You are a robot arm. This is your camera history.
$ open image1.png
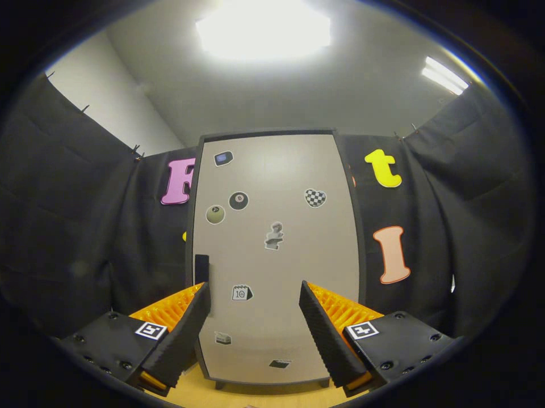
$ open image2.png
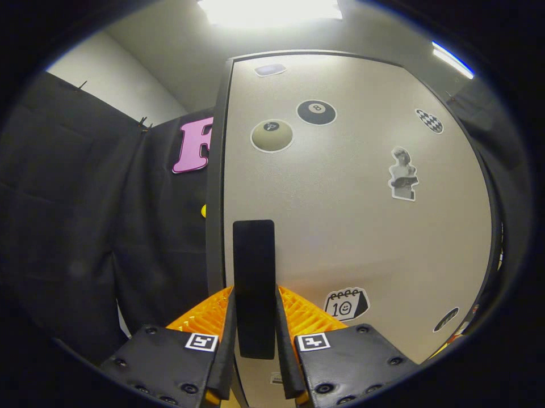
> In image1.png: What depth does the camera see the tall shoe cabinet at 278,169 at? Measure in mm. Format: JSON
{"value_mm": 431}
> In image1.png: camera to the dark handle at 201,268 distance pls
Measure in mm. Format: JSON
{"value_mm": 356}
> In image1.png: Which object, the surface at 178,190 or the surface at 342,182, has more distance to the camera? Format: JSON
{"value": "surface at 178,190"}
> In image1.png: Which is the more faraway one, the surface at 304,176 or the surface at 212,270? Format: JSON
{"value": "surface at 304,176"}
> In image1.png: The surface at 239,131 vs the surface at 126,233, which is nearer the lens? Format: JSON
{"value": "surface at 239,131"}
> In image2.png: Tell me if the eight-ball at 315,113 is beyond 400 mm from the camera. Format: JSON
{"value": false}
